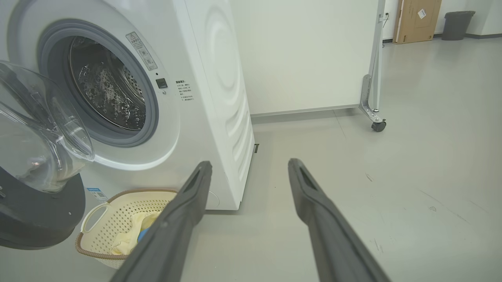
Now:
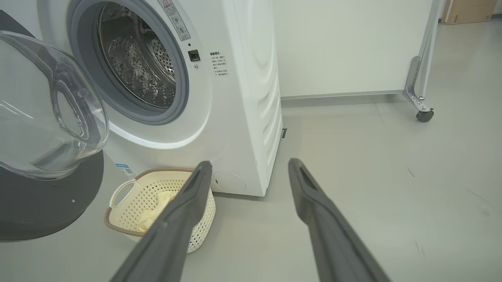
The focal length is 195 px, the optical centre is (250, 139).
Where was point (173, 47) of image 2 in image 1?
[141, 76]
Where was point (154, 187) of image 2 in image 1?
[128, 209]
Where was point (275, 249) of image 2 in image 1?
[248, 260]
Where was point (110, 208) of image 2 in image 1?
[81, 233]
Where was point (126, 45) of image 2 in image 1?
[97, 70]
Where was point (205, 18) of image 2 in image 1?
[169, 53]
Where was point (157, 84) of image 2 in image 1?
[129, 107]
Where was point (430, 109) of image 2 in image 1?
[383, 120]
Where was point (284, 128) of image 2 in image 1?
[256, 143]
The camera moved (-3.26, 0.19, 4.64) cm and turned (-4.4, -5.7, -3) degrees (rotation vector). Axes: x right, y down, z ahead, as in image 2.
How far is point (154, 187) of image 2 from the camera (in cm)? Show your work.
In image 1: (128, 209)
Lens distortion: small
With the camera's turn undone = (128, 209) rotated by (4.4, 5.7, 3) degrees = (153, 184)
Disparity in y = 184 − 187 = -3 px, too small to triangulate
Estimated depth ≈ 67.2 cm
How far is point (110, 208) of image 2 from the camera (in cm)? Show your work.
In image 1: (81, 233)
Lens distortion: too large to triangulate
Estimated depth ≈ 54.2 cm
